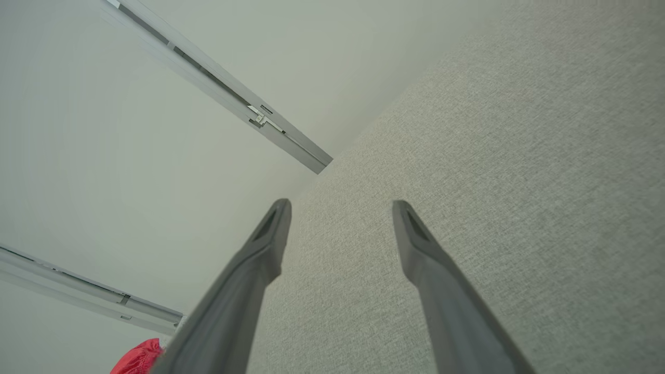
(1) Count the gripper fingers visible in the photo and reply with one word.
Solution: Two
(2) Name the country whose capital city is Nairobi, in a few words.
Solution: Kenya
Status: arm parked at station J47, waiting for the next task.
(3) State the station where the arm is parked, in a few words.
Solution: Station J47
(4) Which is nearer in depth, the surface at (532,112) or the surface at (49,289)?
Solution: The surface at (532,112).
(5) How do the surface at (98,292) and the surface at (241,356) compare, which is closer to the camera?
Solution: The surface at (241,356).
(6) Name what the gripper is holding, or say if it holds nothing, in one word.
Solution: Nothing
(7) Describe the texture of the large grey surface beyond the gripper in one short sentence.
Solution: It has a fine, speckled, woven-looking texture.
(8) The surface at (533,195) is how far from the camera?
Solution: 165 millimeters.
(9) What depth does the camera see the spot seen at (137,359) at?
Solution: 473 millimeters.
